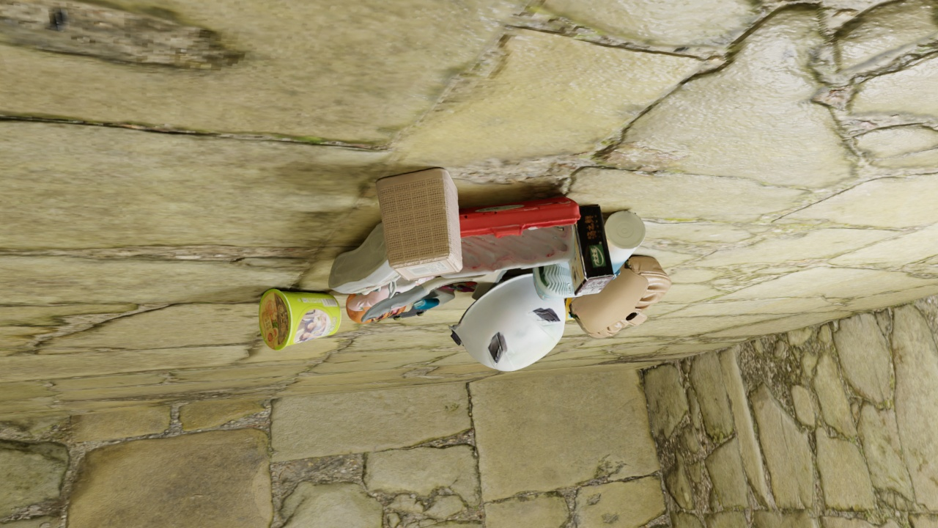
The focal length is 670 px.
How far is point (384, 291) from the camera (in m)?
1.163
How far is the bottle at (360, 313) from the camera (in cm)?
132.1
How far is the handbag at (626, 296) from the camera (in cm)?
135.9
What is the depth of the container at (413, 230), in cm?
82.7
